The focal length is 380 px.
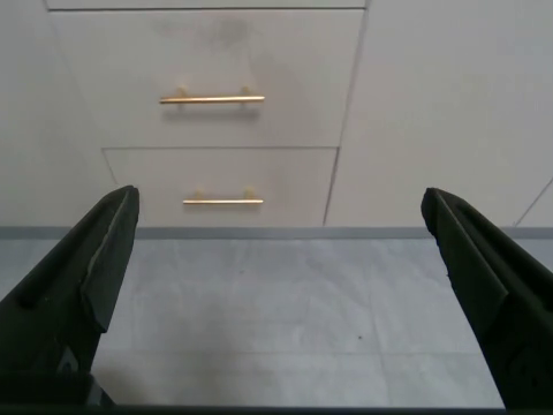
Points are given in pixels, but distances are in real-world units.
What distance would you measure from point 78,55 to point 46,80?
72 millimetres

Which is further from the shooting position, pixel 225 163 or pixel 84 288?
pixel 225 163

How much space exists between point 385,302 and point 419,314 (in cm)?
7.0

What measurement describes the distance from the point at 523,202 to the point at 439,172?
235mm

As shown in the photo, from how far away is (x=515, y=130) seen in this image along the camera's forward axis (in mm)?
674

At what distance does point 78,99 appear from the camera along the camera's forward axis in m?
0.568

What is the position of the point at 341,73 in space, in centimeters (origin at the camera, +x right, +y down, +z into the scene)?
(9.6, -20.1, 56.7)

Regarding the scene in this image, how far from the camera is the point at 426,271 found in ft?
2.770

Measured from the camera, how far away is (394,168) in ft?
2.402

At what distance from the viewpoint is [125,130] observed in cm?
62.2

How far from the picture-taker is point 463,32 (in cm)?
53.2

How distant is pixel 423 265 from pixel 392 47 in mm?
499

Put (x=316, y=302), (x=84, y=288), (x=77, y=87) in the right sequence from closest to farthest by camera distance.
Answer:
(x=84, y=288) → (x=77, y=87) → (x=316, y=302)

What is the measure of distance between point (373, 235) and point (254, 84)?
0.487 m

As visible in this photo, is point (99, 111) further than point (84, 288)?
Yes

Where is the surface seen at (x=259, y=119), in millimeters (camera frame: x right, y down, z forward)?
(-28, -145, 620)

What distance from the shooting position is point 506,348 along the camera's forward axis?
0.090 m

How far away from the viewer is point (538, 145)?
2.306 ft

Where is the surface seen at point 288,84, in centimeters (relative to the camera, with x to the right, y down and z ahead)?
(1.8, -18.7, 57.5)

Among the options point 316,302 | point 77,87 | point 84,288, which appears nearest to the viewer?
point 84,288

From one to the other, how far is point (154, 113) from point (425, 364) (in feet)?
2.172

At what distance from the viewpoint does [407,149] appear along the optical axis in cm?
69.4

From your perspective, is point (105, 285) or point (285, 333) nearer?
point (105, 285)
